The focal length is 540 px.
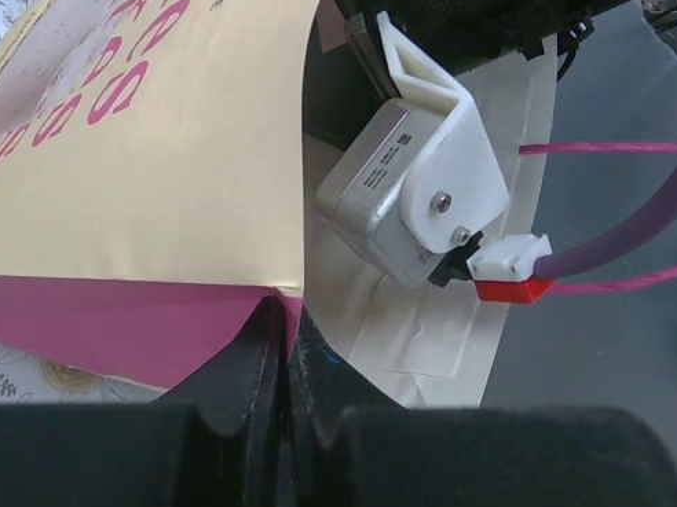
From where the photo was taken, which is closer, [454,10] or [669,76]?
[454,10]

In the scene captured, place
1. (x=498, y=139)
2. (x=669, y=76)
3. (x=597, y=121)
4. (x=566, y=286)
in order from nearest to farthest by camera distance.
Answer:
1. (x=498, y=139)
2. (x=566, y=286)
3. (x=597, y=121)
4. (x=669, y=76)

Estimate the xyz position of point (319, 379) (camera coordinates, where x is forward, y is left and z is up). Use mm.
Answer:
(89, 3, -21)

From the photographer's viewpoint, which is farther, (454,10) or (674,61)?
(674,61)

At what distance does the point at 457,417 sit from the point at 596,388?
1.763ft

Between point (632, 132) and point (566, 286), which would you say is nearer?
point (566, 286)

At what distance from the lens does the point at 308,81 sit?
25.4cm

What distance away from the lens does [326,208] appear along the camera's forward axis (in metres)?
0.15

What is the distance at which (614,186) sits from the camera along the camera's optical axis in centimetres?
58.8

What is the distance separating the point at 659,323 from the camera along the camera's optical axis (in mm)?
568

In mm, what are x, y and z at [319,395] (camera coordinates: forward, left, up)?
(82, 3, -21)

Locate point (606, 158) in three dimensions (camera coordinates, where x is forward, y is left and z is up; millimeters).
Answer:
(593, -282, 101)

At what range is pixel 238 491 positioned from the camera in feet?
0.17

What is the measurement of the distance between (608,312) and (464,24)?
1.419ft

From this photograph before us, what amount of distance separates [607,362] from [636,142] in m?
0.26

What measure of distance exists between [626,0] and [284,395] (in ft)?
0.59

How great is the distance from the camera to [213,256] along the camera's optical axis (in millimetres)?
98

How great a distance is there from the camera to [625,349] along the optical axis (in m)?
0.54

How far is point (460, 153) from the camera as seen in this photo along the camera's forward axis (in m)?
0.14

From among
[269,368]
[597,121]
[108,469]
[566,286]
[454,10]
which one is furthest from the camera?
[597,121]

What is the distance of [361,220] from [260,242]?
5.2 centimetres

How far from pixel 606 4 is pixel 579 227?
39.5 centimetres

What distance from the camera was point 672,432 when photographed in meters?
0.54
